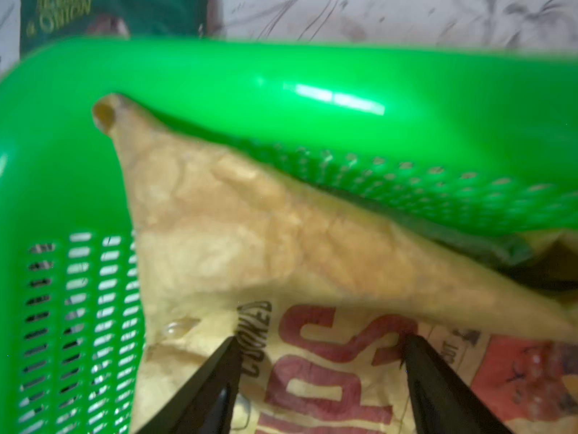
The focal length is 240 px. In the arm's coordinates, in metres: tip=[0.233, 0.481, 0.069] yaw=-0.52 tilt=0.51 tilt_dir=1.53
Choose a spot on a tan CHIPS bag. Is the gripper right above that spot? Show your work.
Tan CHIPS bag: pixel (321, 375)
Spot straight below the gripper: (325, 352)
Gap right in the picture ~ 0.002 m
Gap up in the picture ~ 0.000 m
Picture right, in the arm's axes = (cos(yaw), sin(yaw)) = (cos(-0.52), sin(-0.52)) = (0.868, -0.497)
Picture up, in the arm's axes = (-sin(yaw), cos(yaw)) = (0.497, 0.868)
Move = gap right * picture right + gap up * picture up = 0.002 * (0.868, -0.497) + 0.000 * (0.497, 0.868) = (0.002, -0.001) m
Goal = tip + move = (0.233, 0.481) + (0.002, -0.001) = (0.235, 0.480) m
Distance to move = sqrt(0.002**2 + (-0.001)**2) = 0.002 m
Lined up (within 0.02 m)? 0.002 < 0.02, so yes
